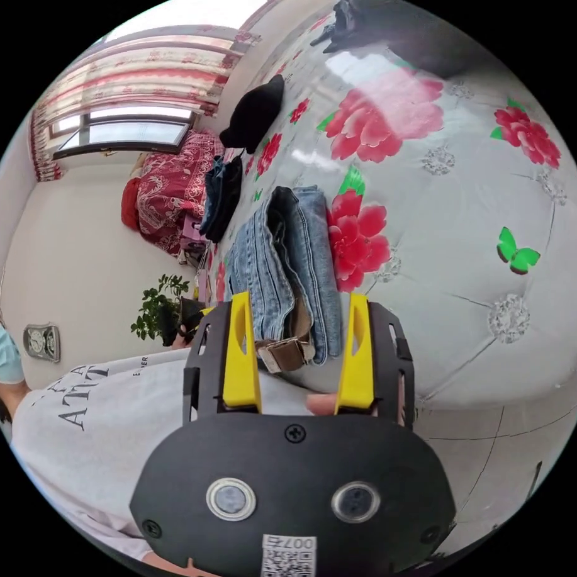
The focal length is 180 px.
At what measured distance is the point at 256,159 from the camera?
67.5 cm

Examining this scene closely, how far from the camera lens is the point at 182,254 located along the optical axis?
1663 millimetres

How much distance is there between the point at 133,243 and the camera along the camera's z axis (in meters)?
1.509

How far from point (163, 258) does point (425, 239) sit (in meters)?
2.237

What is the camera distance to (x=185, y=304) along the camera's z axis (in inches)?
45.77

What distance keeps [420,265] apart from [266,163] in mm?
641

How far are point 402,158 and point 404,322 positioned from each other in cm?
22.2

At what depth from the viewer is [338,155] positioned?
0.280 m

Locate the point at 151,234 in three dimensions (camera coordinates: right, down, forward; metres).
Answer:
(-1.520, -0.622, 1.581)

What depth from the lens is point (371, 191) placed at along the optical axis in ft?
0.741

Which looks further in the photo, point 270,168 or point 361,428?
point 270,168

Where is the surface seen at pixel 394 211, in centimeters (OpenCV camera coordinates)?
(13.9, -10.2, 19.7)

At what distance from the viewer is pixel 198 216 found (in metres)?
1.442

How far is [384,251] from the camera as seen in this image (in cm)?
21.2

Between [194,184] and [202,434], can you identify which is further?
[194,184]

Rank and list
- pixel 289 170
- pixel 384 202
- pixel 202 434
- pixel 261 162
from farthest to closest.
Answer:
1. pixel 261 162
2. pixel 289 170
3. pixel 384 202
4. pixel 202 434

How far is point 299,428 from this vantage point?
45mm

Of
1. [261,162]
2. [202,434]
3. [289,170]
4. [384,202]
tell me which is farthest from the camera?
[261,162]

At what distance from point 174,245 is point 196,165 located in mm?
921

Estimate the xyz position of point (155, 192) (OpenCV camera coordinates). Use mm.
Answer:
(-1215, -893, 1214)

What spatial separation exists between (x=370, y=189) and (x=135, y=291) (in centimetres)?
207.2

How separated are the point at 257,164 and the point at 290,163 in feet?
1.047

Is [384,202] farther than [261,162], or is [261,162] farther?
[261,162]
